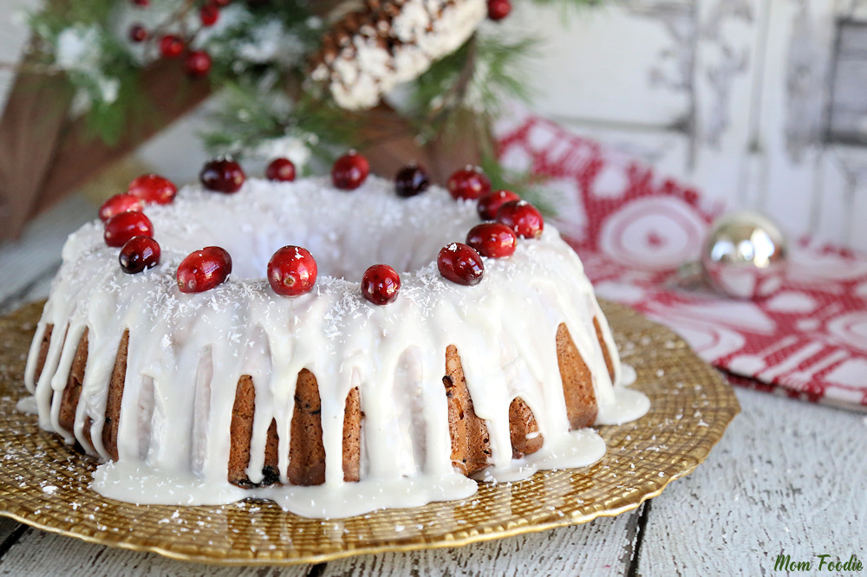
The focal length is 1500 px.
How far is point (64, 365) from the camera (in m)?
0.631
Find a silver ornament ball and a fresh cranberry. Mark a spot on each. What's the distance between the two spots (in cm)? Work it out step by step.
Silver ornament ball: at (745, 256), depth ≈ 86.4 cm
Fresh cranberry: at (204, 269), depth ≈ 60.4 cm
Offset across the image ≈ 27.2 cm
Depth offset = 86.4 - 60.4 = 26.0 cm
Total distance = √(offset across the image² + depth offset²) = √(27.2² + 26.0²) = 37.6 cm
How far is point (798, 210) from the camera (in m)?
1.046
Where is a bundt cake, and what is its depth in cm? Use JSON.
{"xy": [325, 343], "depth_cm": 59.2}
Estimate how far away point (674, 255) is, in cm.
97.9
